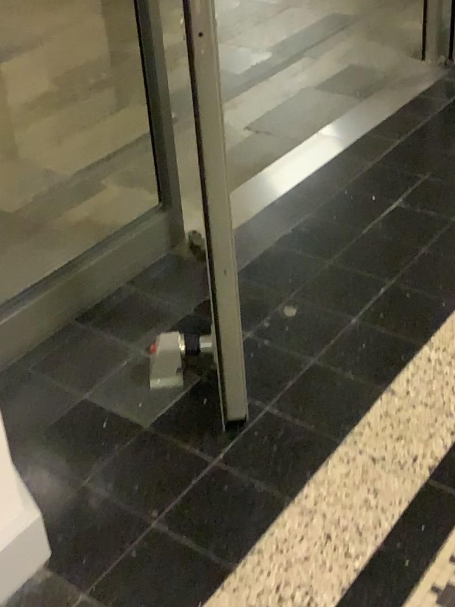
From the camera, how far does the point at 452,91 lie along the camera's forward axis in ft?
12.0

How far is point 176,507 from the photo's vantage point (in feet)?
6.54

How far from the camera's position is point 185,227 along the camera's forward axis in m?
2.77

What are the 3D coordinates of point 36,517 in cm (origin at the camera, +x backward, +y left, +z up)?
(-193, 38, -42)

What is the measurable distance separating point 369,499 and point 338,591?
24 centimetres

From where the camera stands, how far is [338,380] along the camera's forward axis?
2288 mm

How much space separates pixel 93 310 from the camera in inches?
103

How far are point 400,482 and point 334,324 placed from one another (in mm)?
572

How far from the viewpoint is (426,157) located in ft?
10.5

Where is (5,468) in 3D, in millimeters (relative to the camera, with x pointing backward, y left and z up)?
(-1766, 408, -301)

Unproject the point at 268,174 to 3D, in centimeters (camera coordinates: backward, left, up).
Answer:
(-317, -14, 44)

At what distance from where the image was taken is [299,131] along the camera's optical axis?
11.4 ft

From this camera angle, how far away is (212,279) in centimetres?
222

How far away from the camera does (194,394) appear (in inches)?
89.8
